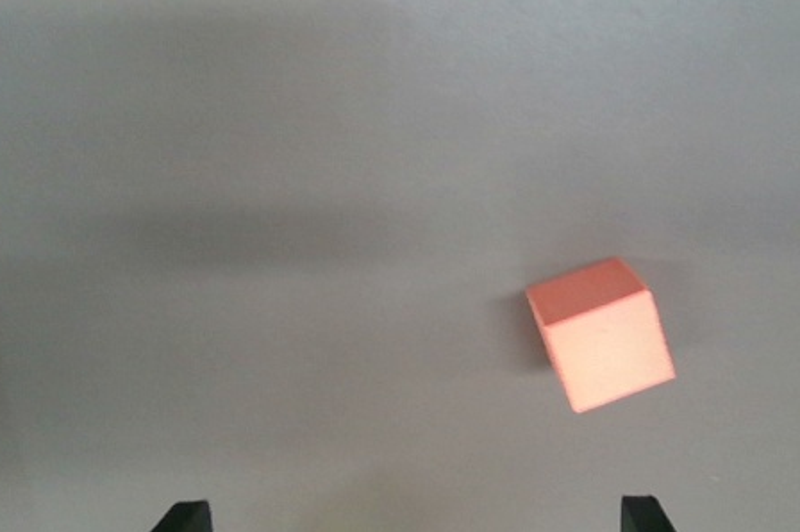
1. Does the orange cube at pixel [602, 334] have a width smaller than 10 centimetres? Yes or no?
Yes
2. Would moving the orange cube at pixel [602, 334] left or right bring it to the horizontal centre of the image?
Left
